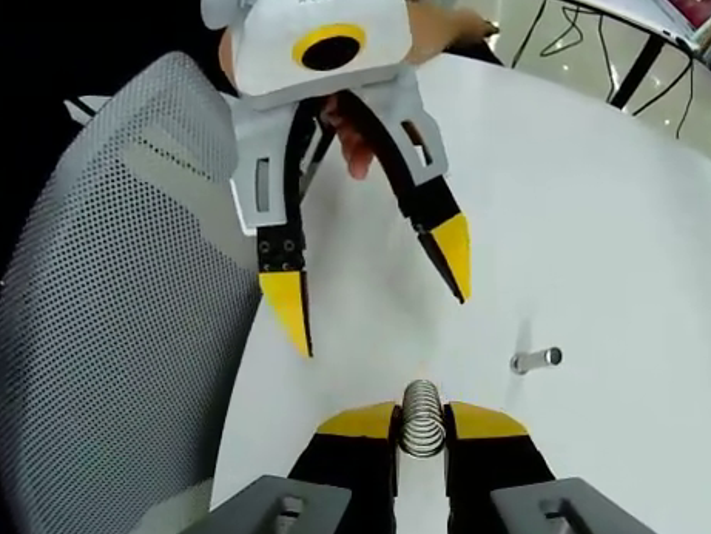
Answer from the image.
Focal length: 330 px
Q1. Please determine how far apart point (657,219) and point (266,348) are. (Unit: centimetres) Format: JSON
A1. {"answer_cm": 41.3}

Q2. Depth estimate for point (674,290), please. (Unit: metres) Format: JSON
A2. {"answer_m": 0.210}

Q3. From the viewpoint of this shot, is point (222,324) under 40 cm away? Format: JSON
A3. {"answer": true}

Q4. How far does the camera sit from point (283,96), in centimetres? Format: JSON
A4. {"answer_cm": 13.0}

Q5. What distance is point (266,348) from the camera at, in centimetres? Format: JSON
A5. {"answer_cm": 24.2}

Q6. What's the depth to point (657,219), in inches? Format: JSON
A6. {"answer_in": 9.5}

